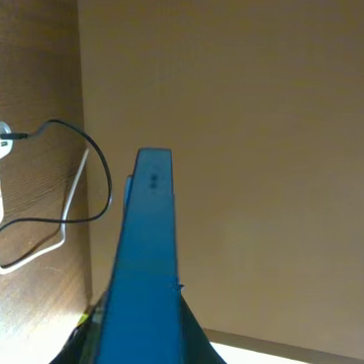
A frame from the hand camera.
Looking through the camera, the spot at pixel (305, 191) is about 73.4 cm away.
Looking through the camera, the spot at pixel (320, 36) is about 64.5 cm away.
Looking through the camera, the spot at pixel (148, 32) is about 69.2 cm away.
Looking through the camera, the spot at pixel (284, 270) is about 79.4 cm away.
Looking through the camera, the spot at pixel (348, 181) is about 71.4 cm away.
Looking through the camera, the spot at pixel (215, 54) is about 68.2 cm away.
